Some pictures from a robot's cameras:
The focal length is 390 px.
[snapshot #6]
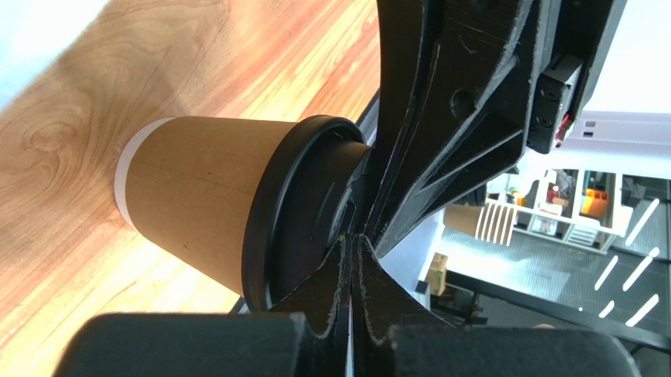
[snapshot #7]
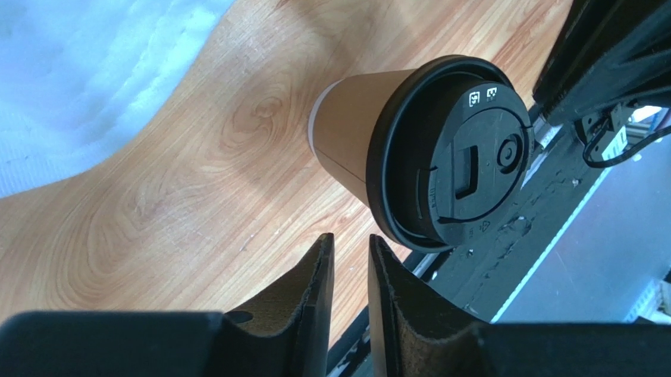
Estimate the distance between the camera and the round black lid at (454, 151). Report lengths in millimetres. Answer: 150
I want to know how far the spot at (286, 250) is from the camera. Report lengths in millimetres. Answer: 250
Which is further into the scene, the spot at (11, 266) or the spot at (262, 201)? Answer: spot at (262, 201)
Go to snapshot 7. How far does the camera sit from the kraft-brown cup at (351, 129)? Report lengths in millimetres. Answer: 181
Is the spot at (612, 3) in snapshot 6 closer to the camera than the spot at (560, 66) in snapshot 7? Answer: Yes
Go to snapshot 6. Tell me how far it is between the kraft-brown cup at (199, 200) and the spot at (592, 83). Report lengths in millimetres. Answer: 152
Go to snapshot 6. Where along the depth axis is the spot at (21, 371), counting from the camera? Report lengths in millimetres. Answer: 158
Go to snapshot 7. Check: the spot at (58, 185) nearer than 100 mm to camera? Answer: No
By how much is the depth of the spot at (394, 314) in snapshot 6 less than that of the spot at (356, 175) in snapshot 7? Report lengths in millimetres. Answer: 101
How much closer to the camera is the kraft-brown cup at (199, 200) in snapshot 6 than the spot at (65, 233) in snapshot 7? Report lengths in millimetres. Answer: 41
